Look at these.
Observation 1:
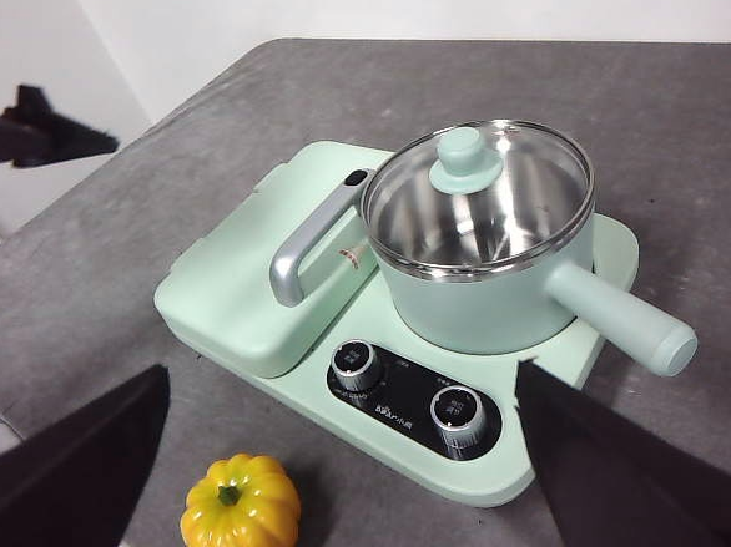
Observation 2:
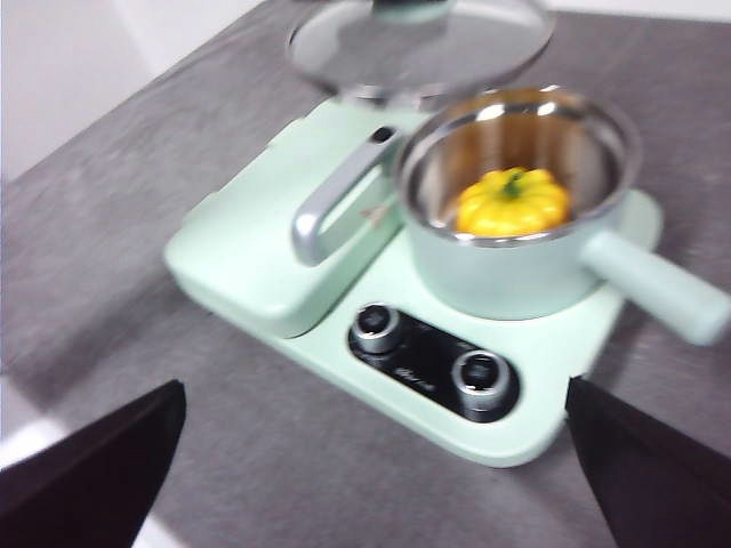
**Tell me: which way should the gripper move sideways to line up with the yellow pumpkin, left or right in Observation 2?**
right

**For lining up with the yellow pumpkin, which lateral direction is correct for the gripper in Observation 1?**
left

